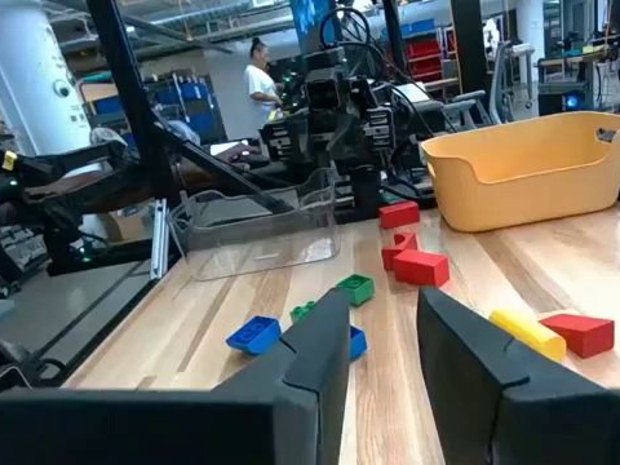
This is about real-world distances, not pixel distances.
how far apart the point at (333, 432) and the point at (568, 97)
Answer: 5.079 m
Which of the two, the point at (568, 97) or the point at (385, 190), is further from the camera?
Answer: The point at (568, 97)
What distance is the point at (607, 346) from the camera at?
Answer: 0.317 m
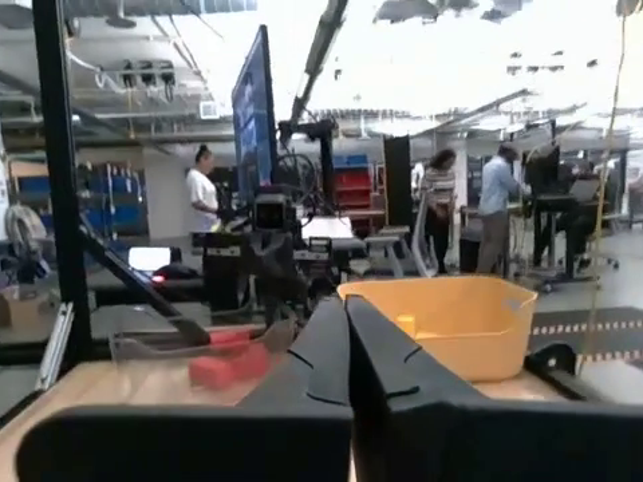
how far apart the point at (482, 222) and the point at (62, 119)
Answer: 4.697 m
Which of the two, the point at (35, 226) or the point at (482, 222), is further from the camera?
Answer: The point at (482, 222)
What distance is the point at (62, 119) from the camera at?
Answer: 0.666 m
